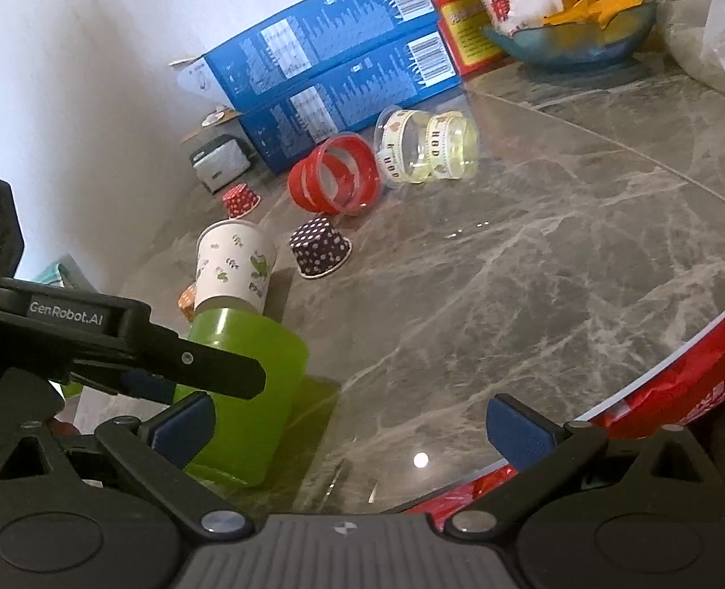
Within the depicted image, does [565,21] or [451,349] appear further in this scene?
[565,21]

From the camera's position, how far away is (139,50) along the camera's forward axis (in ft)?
2.119

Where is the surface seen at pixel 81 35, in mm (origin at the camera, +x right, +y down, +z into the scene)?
(-549, -512, 588)

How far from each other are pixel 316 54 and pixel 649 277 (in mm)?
488

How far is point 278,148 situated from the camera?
0.577 metres

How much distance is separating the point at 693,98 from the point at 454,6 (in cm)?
37.0

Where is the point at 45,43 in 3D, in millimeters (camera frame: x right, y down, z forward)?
(-634, -508, 569)

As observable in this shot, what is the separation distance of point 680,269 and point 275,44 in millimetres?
518

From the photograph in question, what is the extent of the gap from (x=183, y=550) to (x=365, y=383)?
0.648 ft

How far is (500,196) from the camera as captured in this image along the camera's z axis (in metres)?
0.316

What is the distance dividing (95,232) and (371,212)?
744mm

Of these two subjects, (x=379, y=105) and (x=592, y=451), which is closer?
(x=592, y=451)

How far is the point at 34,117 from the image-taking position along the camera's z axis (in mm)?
643

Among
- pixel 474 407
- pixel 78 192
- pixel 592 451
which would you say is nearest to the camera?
pixel 592 451

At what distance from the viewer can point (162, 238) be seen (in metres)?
0.657

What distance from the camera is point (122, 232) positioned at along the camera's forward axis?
834 millimetres

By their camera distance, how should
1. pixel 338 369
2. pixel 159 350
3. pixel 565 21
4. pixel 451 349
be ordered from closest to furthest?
1. pixel 159 350
2. pixel 451 349
3. pixel 338 369
4. pixel 565 21

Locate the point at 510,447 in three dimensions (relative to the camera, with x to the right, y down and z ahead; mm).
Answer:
(42, 43, 111)

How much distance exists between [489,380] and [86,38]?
904 millimetres

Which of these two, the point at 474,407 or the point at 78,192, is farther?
the point at 78,192

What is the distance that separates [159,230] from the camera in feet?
2.328

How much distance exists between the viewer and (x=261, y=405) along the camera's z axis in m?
0.211

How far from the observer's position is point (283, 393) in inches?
8.86
